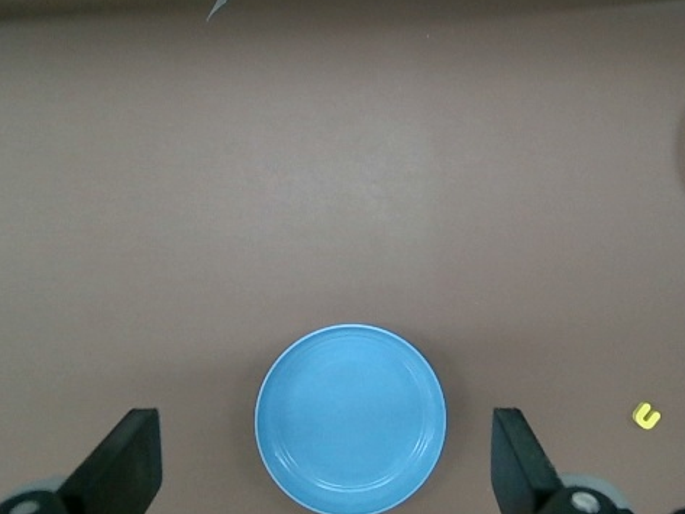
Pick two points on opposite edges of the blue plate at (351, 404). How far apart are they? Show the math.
True span: about 19.8 cm
Edge pixels: (255, 421), (445, 421)
Apparent span = 445 - 255 = 190 px
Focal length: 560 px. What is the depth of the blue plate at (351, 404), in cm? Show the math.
Distance = focal length * true span / apparent span = 560 * 19.8 / 190 = 58.4 cm
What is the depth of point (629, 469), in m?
0.611
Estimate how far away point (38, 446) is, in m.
0.587
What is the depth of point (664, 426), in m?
0.615
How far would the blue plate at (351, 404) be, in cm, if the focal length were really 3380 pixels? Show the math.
Distance = focal length * true span / apparent span = 3380 * 19.8 / 190 = 352.2 cm
